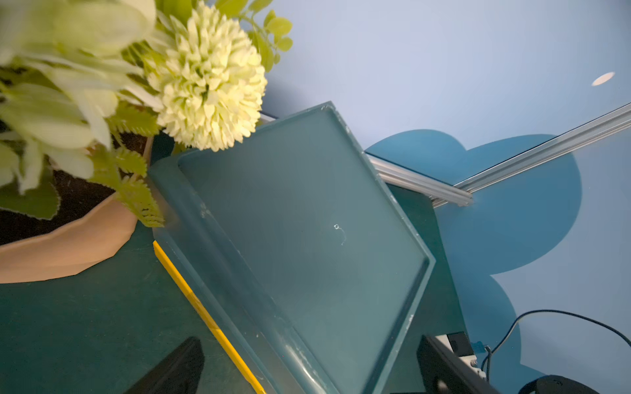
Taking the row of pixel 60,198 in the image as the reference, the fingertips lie below it.
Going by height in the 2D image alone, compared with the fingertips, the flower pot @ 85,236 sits higher.
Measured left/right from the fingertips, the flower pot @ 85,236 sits 6.4 inches left.
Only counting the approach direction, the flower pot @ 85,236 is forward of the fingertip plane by 2.7 inches.
